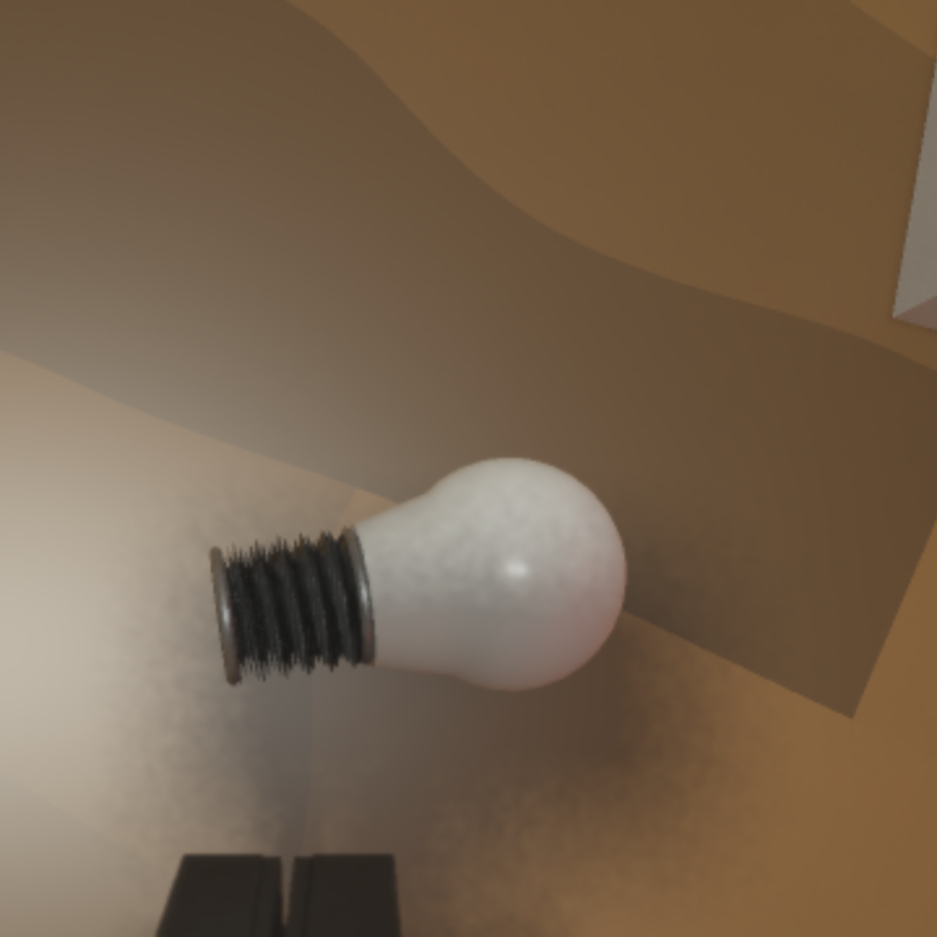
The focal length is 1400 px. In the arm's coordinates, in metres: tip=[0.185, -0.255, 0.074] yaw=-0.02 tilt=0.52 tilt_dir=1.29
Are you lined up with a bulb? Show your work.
Bulb: pixel (438, 584)
Where the gripper would land: (259, 835)
Gap right in the image ≈ 0.018 m
Gap up in the image ≈ 0.029 m
Image right, in the arm's axes = (cos(yaw), sin(yaw)) = (cos(-0.02), sin(-0.02)) = (1.000, -0.020)
Image up, in the arm's axes = (-sin(yaw), cos(yaw)) = (0.020, 1.000)
Move = gap right × image right + gap up × image up = 0.018 × (1.000, -0.020) + 0.029 × (0.020, 1.000) = (0.019, 0.029) m
New position = tip + move = (0.185, -0.255) + (0.019, 0.029) = (0.204, -0.226) m
Length of the move = √(0.019² + 0.029²) = 0.035 m
Lined up (within 0.02 m)? 0.035 ≥ 0.02, so no
